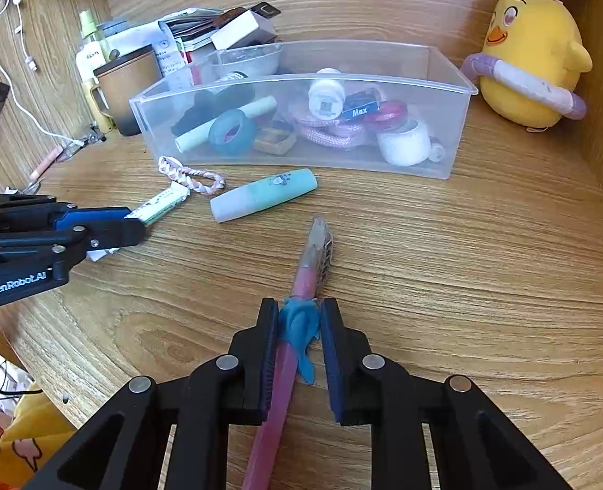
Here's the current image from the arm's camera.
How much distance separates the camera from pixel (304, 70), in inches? Around 11.2 inches
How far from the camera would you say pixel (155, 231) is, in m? Around 0.187 meters
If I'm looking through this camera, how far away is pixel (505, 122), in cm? Around 25.2 centimeters
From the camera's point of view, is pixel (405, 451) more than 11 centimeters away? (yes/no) No
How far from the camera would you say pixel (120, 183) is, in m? Around 0.243 meters
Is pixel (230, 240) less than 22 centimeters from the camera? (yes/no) Yes
